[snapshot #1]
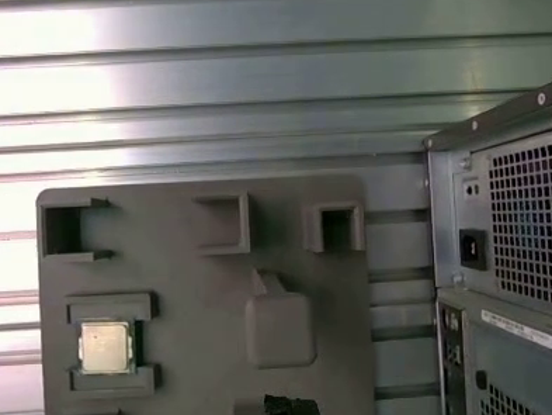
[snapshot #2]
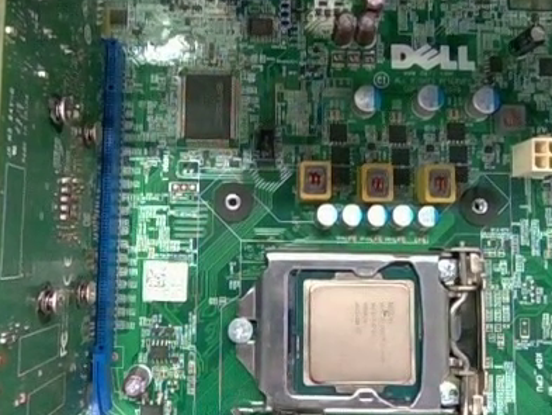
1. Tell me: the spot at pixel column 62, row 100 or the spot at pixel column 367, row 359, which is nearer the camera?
the spot at pixel column 62, row 100
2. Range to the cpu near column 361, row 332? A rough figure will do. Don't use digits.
one hundred sixty-one millimetres
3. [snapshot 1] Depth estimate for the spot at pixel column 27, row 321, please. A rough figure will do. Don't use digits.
three hundred sixty-eight millimetres
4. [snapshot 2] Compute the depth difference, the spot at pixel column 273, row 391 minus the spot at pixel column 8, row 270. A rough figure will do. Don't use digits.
sixty-two millimetres
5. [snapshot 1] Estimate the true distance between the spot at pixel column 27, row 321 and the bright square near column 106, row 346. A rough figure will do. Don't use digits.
sixty-three millimetres
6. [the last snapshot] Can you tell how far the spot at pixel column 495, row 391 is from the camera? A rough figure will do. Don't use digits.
one hundred sixty-seven millimetres
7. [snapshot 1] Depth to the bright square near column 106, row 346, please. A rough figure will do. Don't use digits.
three hundred fifty-one millimetres
